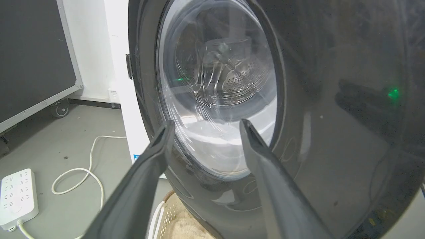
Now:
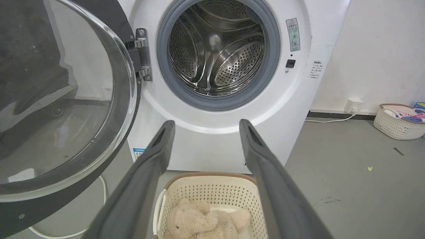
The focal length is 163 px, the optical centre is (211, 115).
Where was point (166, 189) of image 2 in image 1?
[164, 201]
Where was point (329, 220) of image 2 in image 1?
out of view
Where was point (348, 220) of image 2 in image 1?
out of view
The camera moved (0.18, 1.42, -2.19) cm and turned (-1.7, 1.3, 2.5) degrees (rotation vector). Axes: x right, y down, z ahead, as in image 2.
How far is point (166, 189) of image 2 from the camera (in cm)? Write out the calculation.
In image 1: (164, 201)
Lens distortion: small
Corrected for the turn = (164, 201) rotated by (1.7, -1.3, -2.5) degrees = (164, 197)
Disparity in y = 197 - 189 = 8 px, too small to triangulate
Depth ≈ 45.5 cm
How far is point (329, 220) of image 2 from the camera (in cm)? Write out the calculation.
In image 1: out of view, so can't triangulate
Depth ≈ 54.9 cm
